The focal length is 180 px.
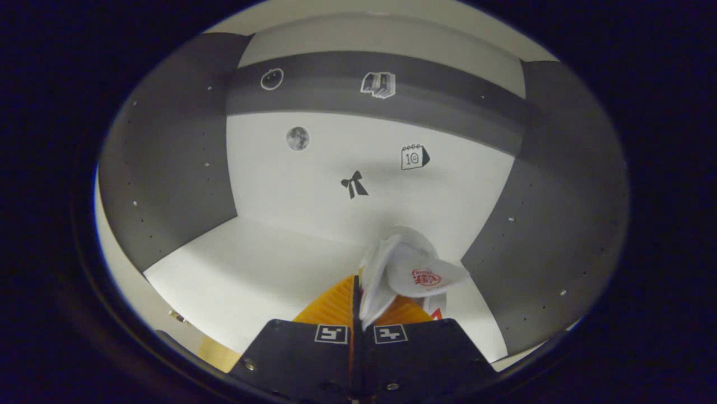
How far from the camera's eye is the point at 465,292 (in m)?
0.227

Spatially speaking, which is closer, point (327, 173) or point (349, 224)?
point (327, 173)

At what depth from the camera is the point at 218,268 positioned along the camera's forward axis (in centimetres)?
19.3

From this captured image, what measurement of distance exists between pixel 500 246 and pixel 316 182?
315mm

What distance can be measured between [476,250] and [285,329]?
331mm

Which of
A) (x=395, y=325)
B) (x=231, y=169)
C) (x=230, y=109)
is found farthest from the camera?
(x=231, y=169)

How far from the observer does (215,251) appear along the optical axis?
22.2 centimetres

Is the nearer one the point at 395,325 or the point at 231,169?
the point at 395,325

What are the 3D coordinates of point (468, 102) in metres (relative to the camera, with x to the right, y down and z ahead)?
(0.151, -0.165, 0.176)

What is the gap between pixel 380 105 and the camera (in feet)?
0.669

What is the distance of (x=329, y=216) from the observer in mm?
313

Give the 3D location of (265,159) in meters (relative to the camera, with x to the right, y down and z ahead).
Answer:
(-0.161, -0.092, 0.268)

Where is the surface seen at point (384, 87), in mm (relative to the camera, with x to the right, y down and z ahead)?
(33, -180, 188)

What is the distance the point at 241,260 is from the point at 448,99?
409mm

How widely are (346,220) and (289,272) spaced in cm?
13.9

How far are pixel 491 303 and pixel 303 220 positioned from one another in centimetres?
36.1

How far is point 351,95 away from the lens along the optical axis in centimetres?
20.0

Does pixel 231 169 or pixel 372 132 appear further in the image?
pixel 231 169

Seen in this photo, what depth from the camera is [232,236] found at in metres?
0.277

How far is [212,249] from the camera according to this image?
222 millimetres

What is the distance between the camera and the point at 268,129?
0.239 meters

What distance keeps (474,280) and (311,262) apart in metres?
0.286

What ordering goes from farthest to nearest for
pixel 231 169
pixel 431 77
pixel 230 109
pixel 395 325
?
pixel 231 169, pixel 230 109, pixel 431 77, pixel 395 325
